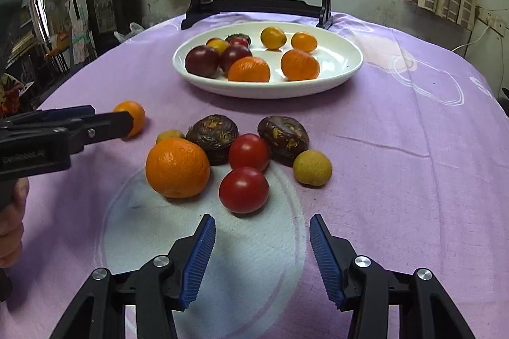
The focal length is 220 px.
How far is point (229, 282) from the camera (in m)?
0.117
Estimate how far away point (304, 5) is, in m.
0.394
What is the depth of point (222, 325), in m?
0.099
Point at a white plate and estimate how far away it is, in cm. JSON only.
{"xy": [338, 56], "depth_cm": 28.3}
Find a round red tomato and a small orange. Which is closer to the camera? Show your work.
Round red tomato: at (245, 190), depth ~ 13.2 cm
Small orange: at (298, 65), depth ~ 21.4 cm
Compare the depths: 13.2 < 21.4
Answer: round red tomato
